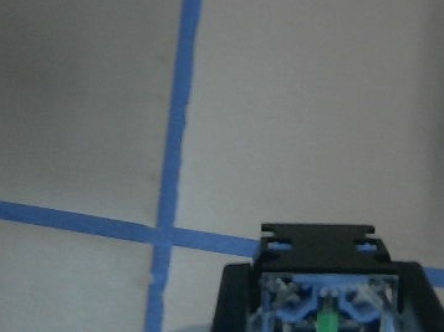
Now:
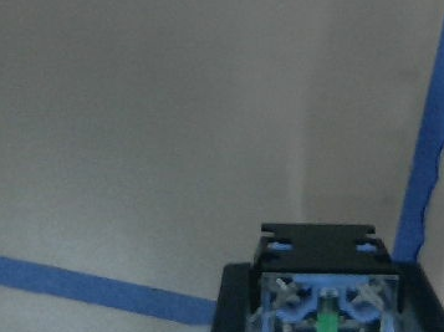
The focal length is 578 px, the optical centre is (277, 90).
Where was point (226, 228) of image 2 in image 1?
[48, 161]
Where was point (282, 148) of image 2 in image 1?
[78, 109]
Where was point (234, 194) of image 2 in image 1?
[51, 139]
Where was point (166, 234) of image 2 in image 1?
[11, 167]
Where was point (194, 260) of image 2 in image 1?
[29, 182]
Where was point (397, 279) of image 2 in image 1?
on the gripper
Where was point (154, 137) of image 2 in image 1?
out of view
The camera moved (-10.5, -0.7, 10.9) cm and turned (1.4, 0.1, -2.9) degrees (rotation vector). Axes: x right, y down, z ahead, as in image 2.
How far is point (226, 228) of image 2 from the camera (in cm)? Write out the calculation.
In image 1: (48, 161)
Lens distortion: small
Corrected for the turn = (48, 161) rotated by (-1.4, -0.1, 2.9) degrees = (42, 164)
Shift in x = 42 − 226 = -184 px
Pixels from centre = 42 − 277 = -235 px
Depth = (focal length × move right − pixels from centre × move ahead) / shift = (578 × (-10.5) − (-235) × 10.9) / (-184) = (-6069 − (-2561.5)) / (-184) = -3507.5 / (-184) = 19.1 cm
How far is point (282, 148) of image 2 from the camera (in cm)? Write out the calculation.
In image 1: (78, 109)
Lens distortion: small
Corrected for the turn = (78, 109) rotated by (-1.4, -0.1, 2.9) degrees = (76, 113)
Shift in x = 76 − 282 = -206 px
Pixels from centre = 76 − 277 = -201 px
Depth = (focal length × move right − pixels from centre × move ahead) / shift = (578 × (-10.5) − (-201) × 10.9) / (-206) = (-6069 − (-2190.9)) / (-206) = -3878.1 / (-206) = 18.8 cm
